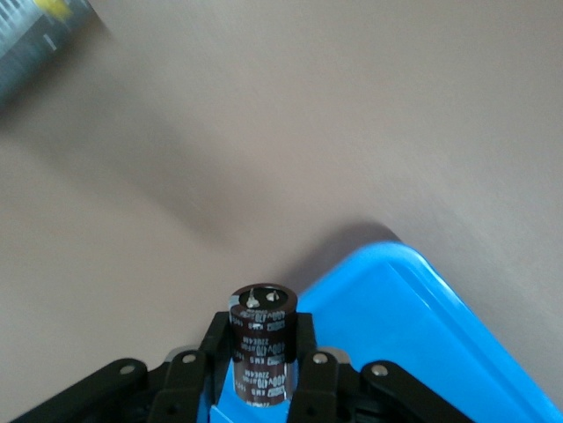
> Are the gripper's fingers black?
Yes, the gripper's fingers are black.
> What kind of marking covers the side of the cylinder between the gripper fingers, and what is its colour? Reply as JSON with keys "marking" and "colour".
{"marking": "repeated printed text", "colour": "white"}
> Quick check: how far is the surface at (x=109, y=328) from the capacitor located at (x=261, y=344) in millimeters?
221 mm
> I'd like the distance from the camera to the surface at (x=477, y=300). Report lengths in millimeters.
283 mm
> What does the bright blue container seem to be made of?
Smooth plastic
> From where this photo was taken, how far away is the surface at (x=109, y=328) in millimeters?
304 mm
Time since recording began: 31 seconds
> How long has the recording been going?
31 seconds
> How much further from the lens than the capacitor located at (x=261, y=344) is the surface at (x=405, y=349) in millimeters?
147 mm
